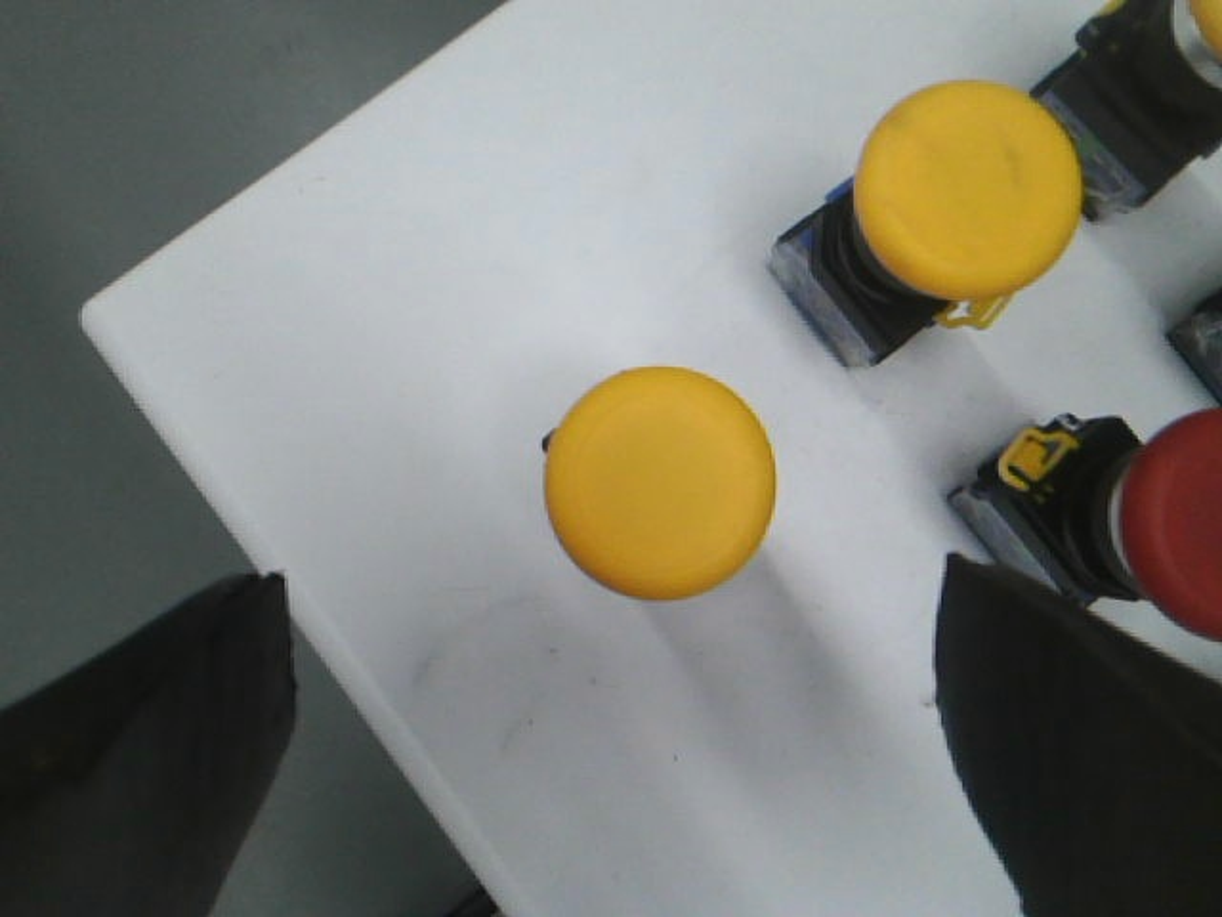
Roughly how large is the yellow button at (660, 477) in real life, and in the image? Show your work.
Real span: about 3.8 cm
Endpoints: (660, 367), (660, 600)
Apparent span = 600 - 367 = 233 px
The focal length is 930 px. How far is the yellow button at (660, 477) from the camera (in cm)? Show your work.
Depth = focal length * real span / apparent span = 930 * 3.8 / 233 = 15.2 cm
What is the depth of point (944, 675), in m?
0.102
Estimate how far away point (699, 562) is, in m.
0.149
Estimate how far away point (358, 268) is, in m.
0.230
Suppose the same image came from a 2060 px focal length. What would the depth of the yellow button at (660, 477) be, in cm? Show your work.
Depth = focal length * real span / apparent span = 2060 * 3.8 / 233 = 33.6 cm
